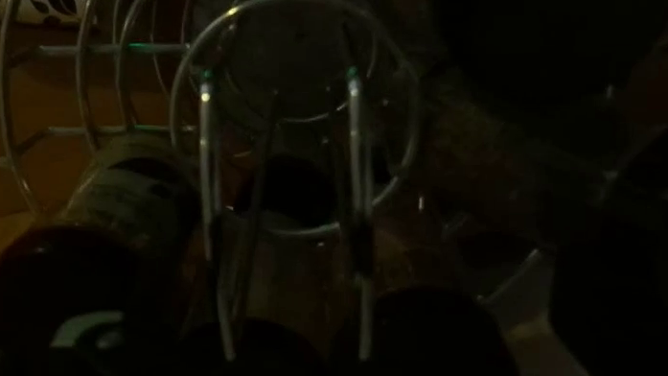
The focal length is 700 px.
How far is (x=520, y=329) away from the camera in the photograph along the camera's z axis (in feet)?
1.247

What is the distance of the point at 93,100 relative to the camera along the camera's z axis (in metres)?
0.379

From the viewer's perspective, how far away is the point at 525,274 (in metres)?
0.395

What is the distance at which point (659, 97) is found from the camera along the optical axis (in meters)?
0.391

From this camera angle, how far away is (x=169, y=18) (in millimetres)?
360

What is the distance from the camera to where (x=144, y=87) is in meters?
0.376

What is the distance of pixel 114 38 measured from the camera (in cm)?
33.7

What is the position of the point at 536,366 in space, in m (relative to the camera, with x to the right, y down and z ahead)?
(0.095, 0.086, 0.354)

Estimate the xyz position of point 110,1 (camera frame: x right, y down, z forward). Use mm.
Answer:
(-107, -90, 326)

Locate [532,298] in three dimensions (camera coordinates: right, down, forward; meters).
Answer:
(0.103, 0.058, 0.390)

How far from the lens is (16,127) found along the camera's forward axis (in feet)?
1.260

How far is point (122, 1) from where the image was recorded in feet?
1.079
